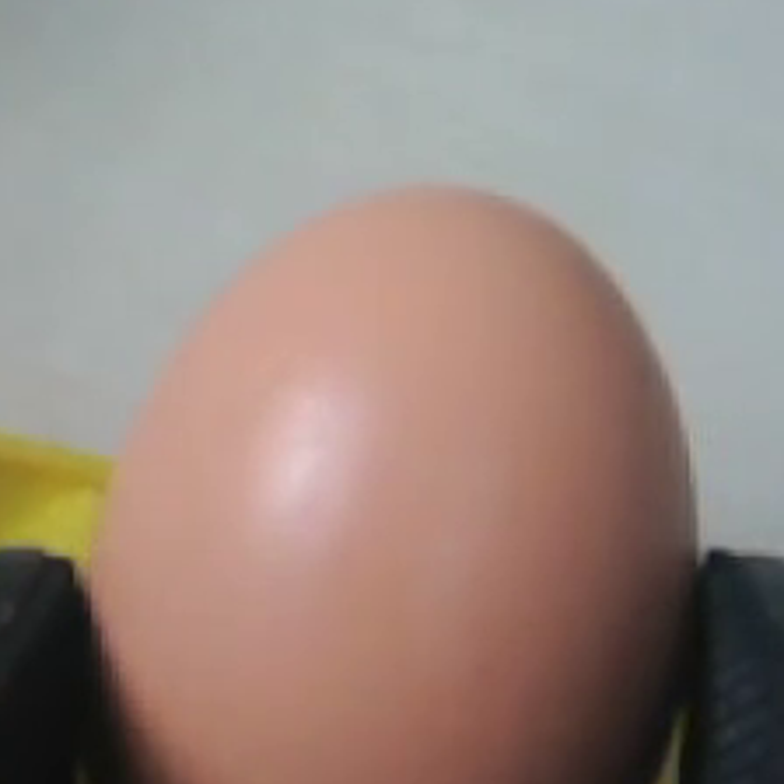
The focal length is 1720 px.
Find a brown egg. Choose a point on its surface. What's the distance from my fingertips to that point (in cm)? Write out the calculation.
Where the fingertips would meet: pixel (394, 670), depth ≈ 12.0 cm
Brown egg: pixel (393, 575), depth ≈ 10.2 cm
Ahead = object depth - fingertip depth = 10.2 - 12.0 = -1.8 cm
Right of the fingertips ≈ 0.0 cm
Down from the fingertips ≈ -1.0 cm
Straight-line distance = √(ahead² + right² + down²) = √((-1.8)² + 0.0² + (-1.0)²) = 2.1 cm
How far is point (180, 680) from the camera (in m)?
0.106
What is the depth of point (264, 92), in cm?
21.4
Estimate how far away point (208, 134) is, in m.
0.210
